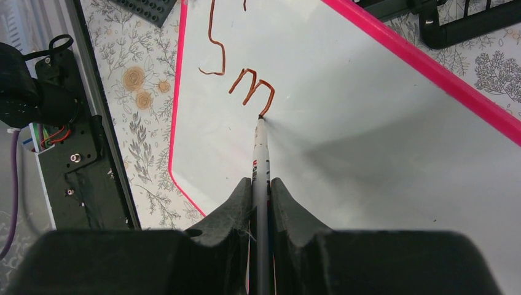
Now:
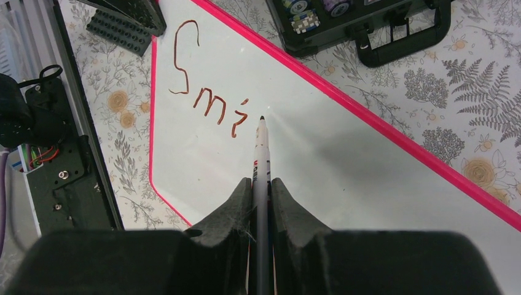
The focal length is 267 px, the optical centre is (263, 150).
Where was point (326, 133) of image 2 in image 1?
[426, 148]
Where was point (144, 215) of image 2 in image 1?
[160, 207]
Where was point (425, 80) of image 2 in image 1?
[503, 67]
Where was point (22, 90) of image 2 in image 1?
[29, 62]
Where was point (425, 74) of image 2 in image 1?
[503, 59]
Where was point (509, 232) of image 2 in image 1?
out of view
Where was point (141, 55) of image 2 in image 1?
[159, 26]
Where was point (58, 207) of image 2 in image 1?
[70, 192]
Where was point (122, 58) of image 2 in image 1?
[139, 29]
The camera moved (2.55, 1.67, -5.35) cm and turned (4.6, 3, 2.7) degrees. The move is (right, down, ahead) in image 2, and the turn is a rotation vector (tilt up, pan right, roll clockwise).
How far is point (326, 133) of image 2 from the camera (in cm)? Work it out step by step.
Match in image 1: (426, 148)
Lens distortion: small
With the camera's turn undone = (426, 148) rotated by (-4.6, -3, -2.7) degrees = (408, 162)
Parallax in x = 408 - 326 = 82 px
Pixels from centre = 408 - 263 = 145 px
Depth = (focal length × move right - pixels from centre × move ahead) / parallax = (267 × 2.55 - 145 × (-5.35)) / 82 = (680.85 - (-775.75)) / 82 = 1456.6 / 82 = 17.8 cm
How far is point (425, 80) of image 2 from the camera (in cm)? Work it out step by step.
Match in image 1: (503, 67)
Lens distortion: small
With the camera's turn undone = (503, 67) rotated by (-4.6, -3, -2.7) degrees = (471, 83)
Parallax in x = 471 - 425 = 46 px
Pixels from centre = 471 - 263 = 208 px
Depth = (focal length × move right - pixels from centre × move ahead) / parallax = (267 × 2.55 - 208 × (-5.35)) / 46 = (680.85 - (-1112.8)) / 46 = 1793.65 / 46 = 39.0 cm
